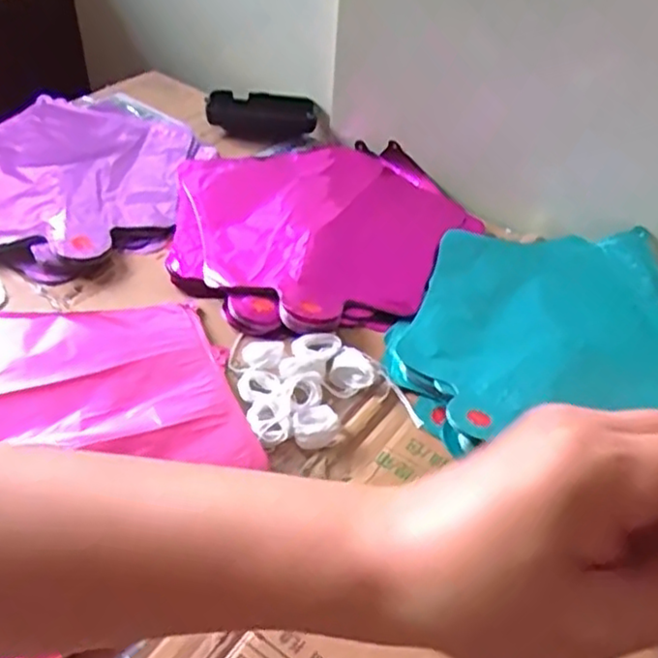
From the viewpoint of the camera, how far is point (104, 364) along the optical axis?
45.9cm

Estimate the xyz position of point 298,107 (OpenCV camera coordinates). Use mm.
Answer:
(-33, -238, 756)

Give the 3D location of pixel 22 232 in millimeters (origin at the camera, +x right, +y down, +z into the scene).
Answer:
(-241, -76, 551)

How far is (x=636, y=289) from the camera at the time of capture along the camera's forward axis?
560 millimetres

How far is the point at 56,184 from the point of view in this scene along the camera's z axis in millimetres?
625

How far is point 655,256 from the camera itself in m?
0.58

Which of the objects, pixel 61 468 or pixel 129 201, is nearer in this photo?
pixel 61 468

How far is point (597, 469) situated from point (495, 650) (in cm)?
6.1

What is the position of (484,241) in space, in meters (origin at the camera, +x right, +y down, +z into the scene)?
(0.132, -0.075, 0.598)

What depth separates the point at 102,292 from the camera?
0.53 metres

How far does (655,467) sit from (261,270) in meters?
0.38

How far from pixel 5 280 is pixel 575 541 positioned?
463mm

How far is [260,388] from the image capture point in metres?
0.45

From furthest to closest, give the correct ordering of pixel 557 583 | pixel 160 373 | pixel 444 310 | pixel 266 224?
pixel 266 224 → pixel 444 310 → pixel 160 373 → pixel 557 583

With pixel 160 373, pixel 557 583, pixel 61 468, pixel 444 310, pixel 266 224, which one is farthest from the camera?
pixel 266 224

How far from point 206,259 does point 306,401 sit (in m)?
0.16

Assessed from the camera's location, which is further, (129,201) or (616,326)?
(129,201)

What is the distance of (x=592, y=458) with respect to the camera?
188mm

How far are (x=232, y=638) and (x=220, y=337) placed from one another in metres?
0.21

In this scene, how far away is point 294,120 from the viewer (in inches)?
29.52

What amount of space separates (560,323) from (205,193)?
1.054 feet

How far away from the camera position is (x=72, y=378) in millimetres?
448

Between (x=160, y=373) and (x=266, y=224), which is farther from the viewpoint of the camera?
(x=266, y=224)
